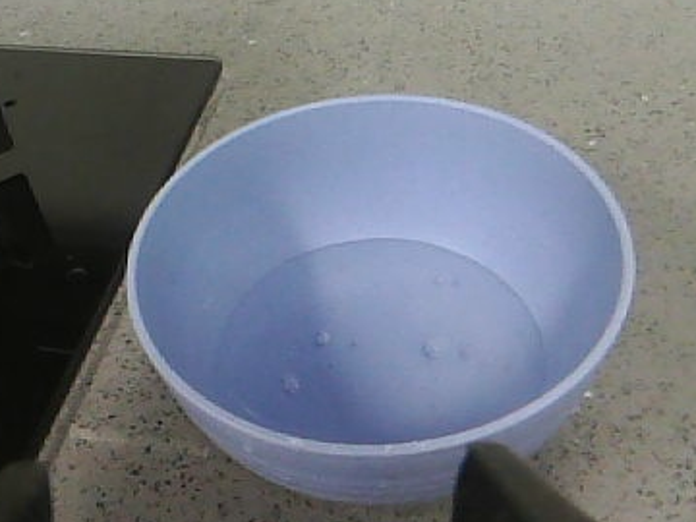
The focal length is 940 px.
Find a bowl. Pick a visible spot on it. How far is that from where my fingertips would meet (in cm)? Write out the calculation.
Where the fingertips would meet: pixel (262, 521), depth ≈ 11.7 cm
Bowl: pixel (379, 283), depth ≈ 34.6 cm
Forward = object depth - fingertip depth = 34.6 - 11.7 = 22.9 cm
Right of the fingertips ≈ 4.4 cm
Down from the fingertips ≈ -2.5 cm
Straight-line distance = sqrt(forward^2 + right^2 + down^2) = sqrt(22.9^2 + 4.4^2 + (-2.5)^2) = 23.5 cm
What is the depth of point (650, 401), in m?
0.315
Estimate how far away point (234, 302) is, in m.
0.342
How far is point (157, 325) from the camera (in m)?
0.295
